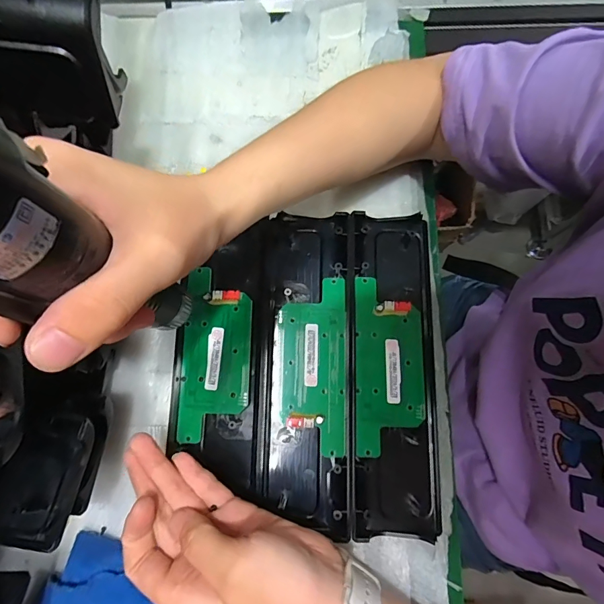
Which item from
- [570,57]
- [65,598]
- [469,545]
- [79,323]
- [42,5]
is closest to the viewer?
[79,323]

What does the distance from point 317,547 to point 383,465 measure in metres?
0.091

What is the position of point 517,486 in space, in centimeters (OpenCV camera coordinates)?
(18.5, 15.9, 33.2)

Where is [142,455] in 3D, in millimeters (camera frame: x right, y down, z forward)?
(-101, 97, 243)

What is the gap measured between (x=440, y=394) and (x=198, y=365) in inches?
7.73

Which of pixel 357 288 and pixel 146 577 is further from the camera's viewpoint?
pixel 357 288

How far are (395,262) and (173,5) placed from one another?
1.121ft

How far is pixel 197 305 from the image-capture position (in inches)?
12.42

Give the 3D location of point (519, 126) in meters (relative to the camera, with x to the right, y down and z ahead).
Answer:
(0.136, -0.109, 0.241)

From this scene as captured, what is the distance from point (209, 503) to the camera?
0.243 metres

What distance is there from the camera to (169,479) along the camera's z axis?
0.243 m

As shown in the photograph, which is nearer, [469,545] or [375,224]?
[375,224]

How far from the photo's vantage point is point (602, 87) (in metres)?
0.208

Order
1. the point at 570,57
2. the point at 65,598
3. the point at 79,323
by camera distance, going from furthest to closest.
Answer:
the point at 65,598 → the point at 570,57 → the point at 79,323

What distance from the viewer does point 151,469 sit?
244 mm

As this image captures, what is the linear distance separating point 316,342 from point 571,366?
172mm

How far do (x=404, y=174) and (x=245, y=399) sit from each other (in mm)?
241

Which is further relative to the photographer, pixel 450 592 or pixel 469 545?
pixel 469 545

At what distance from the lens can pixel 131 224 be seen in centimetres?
14.4

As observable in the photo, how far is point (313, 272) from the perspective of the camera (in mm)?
332

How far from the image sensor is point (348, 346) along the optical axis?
1.003ft

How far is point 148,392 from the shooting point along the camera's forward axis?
0.314 metres

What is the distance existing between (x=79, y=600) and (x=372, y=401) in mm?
247
